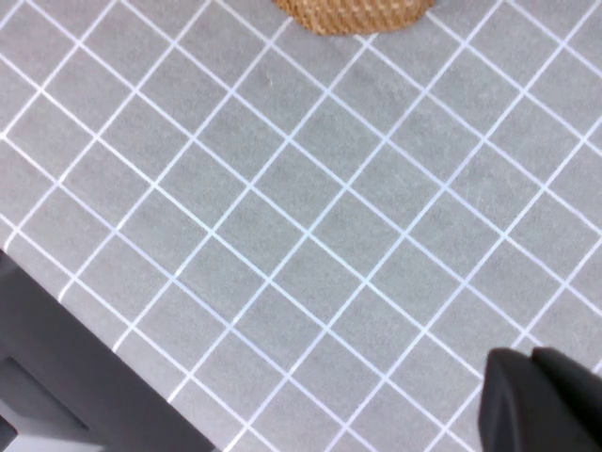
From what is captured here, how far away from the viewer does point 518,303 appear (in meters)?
0.383

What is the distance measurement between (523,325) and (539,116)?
0.141 m

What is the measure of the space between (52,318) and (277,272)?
0.152 meters

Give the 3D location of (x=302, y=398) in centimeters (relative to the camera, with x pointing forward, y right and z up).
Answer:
(38.0, 0.2, -10.7)

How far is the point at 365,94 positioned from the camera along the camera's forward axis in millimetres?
390

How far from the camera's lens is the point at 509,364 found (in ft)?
0.349

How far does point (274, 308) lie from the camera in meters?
0.383

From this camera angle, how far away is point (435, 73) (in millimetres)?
390

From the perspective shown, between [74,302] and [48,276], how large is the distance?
0.025 m

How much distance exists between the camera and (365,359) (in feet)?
1.252

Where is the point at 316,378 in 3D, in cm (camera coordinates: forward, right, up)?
(38.1, 1.1, -9.3)

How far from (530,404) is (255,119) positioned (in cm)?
32.0

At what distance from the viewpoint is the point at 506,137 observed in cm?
38.7

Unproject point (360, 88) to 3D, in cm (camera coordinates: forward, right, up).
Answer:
(38.8, 4.2, 10.2)

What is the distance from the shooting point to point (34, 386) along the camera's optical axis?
38.0 centimetres

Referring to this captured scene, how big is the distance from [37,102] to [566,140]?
0.356 metres

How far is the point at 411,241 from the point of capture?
1.261 feet

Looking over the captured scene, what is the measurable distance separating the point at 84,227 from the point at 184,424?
147mm
